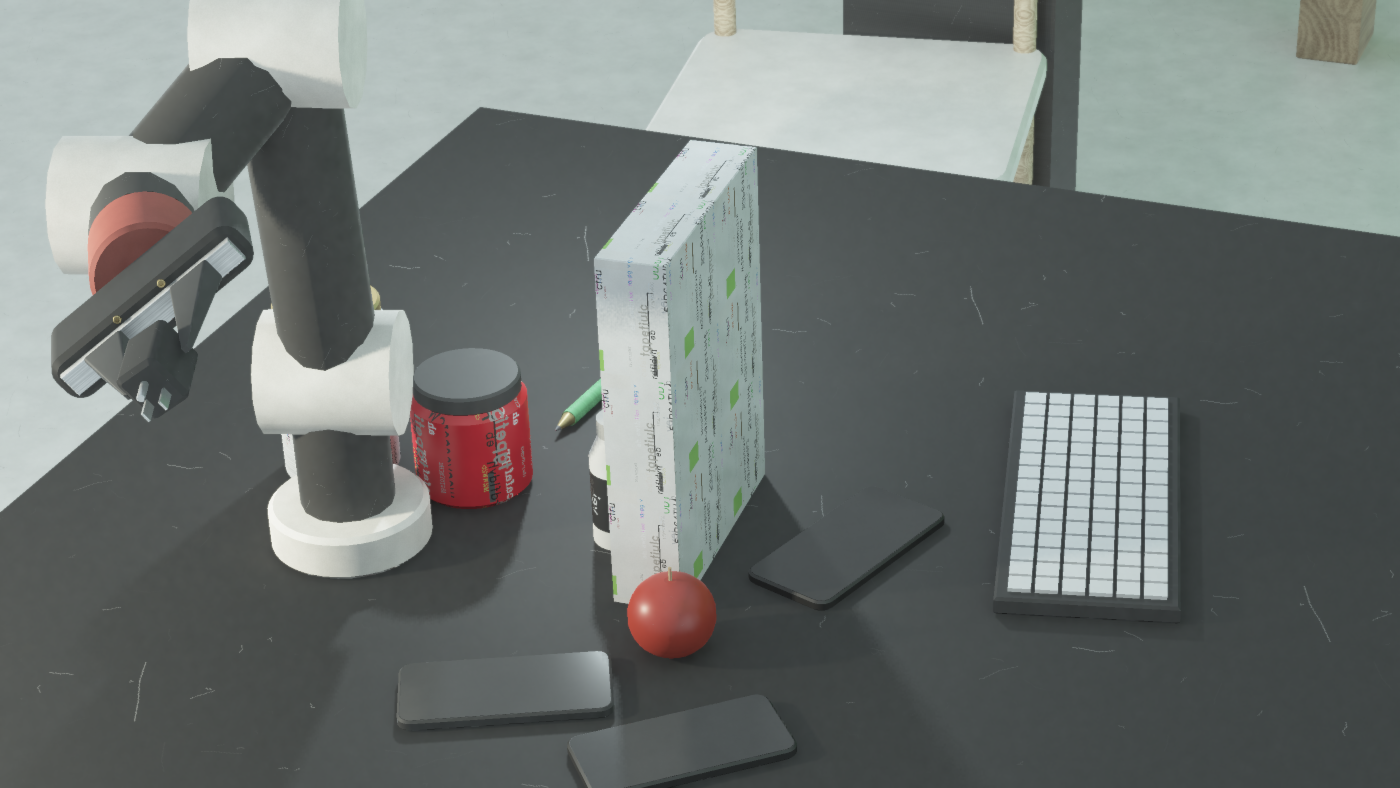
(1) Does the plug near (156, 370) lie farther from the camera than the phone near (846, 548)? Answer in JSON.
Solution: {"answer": false}
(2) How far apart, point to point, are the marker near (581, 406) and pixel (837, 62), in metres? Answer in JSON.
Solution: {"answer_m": 1.29}
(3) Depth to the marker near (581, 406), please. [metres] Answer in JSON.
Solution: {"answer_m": 2.19}
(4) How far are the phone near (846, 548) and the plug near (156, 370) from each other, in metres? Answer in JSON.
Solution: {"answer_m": 0.65}
